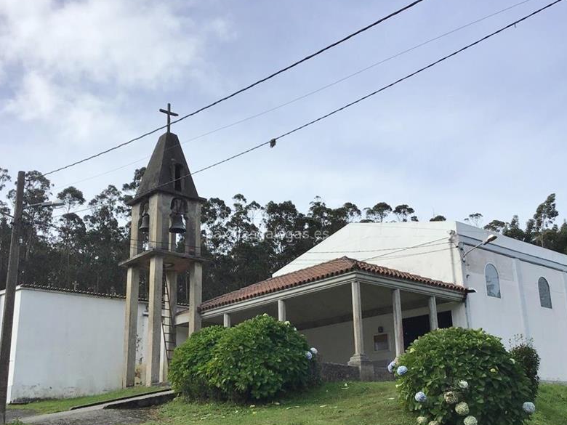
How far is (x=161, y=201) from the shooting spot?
19.7 meters

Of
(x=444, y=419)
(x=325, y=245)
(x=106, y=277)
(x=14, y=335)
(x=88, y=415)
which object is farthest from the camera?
(x=106, y=277)

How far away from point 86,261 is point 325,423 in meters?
41.5

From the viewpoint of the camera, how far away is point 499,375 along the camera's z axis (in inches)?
402

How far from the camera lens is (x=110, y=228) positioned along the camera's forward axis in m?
51.9

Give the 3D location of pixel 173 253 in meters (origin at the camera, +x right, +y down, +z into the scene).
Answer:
(-3.34, 1.26, 19.72)

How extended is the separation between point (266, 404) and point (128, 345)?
746cm

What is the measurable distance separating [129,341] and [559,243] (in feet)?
133

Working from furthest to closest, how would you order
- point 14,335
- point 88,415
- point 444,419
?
point 14,335
point 88,415
point 444,419

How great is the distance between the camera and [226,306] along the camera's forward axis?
68.7 feet

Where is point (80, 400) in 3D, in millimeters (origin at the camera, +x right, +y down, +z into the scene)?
(-5703, 5285, 18055)

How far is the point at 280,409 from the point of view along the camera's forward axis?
42.3ft

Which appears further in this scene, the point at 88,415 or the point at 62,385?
the point at 62,385

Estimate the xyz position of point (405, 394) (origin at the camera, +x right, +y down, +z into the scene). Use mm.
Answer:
(2010, 3014, 10753)

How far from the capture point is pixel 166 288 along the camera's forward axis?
73.3 ft

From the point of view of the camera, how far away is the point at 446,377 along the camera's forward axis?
34.0ft

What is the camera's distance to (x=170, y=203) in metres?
19.9

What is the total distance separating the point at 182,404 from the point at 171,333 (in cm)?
737

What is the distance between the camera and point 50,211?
182 ft

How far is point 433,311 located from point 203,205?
33225mm

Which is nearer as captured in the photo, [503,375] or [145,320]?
[503,375]

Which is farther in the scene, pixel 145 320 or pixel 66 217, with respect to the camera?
pixel 66 217

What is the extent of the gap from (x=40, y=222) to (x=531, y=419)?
49.5 metres
